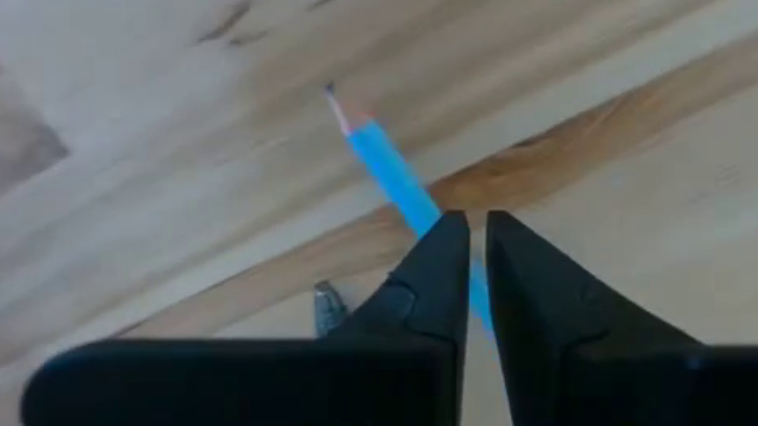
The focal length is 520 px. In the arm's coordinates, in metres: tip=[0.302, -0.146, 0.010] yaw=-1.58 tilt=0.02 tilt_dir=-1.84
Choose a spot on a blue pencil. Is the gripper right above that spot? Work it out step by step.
Blue pencil: pixel (391, 168)
Spot straight below the gripper: (477, 218)
Offset right in the picture ≈ -0.019 m
Offset up in the picture ≈ 0.013 m
Picture right, in the arm's axes = (cos(yaw), sin(yaw)) = (cos(-1.58), sin(-1.58)) = (-0.009, -1.000)
Picture up, in the arm's axes = (-sin(yaw), cos(yaw)) = (1.000, -0.009)
Move = offset right · picture right + offset up · picture up = -0.019 · (-0.009, -1.000) + 0.013 · (1.000, -0.009) = (0.013, 0.019) m
Goal = tip + move = (0.302, -0.146) + (0.013, 0.019) = (0.315, -0.127) m
Length of the move = √(0.013² + 0.019²) = 0.023 m
Lined up (within 0.02 m)? 0.023 ≥ 0.02, so no
